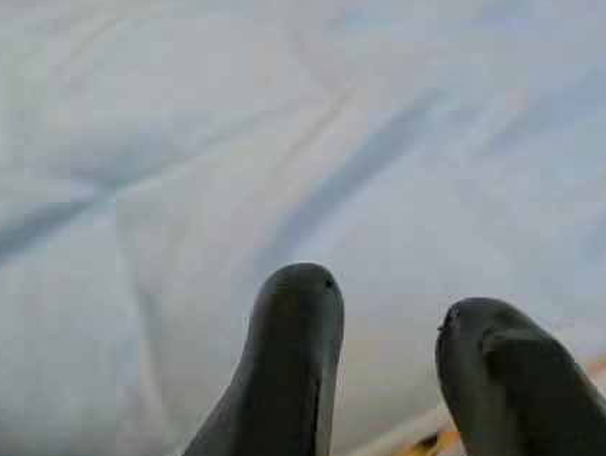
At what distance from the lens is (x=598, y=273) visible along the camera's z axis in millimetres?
141

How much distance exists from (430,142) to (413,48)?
54 mm

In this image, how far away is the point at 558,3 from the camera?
0.764ft

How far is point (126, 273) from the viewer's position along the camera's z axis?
0.18 meters

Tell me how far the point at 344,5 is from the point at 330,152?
0.09 meters

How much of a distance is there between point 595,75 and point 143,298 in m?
0.16

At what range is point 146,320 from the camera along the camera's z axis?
170mm

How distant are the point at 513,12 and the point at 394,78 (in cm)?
6.8

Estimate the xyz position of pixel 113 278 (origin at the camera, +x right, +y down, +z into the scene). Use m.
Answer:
(-0.056, 0.016, 0.177)

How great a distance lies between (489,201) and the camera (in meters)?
0.16

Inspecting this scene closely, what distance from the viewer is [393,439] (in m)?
0.13

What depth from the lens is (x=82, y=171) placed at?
0.639 ft

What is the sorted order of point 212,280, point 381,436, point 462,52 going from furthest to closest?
point 462,52
point 212,280
point 381,436

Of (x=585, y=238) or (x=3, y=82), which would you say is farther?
(x=3, y=82)

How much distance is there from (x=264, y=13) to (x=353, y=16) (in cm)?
3.6

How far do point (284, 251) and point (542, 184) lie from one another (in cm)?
7.6

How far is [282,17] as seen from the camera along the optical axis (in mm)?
239

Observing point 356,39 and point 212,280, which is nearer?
point 212,280

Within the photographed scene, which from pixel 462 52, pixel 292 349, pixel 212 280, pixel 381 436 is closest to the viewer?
pixel 292 349

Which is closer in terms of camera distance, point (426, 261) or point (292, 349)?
point (292, 349)

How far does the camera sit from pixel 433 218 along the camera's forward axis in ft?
0.53

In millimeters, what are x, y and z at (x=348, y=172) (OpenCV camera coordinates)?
(14, -16, 176)

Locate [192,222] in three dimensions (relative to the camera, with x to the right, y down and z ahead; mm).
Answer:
(-33, -1, 178)
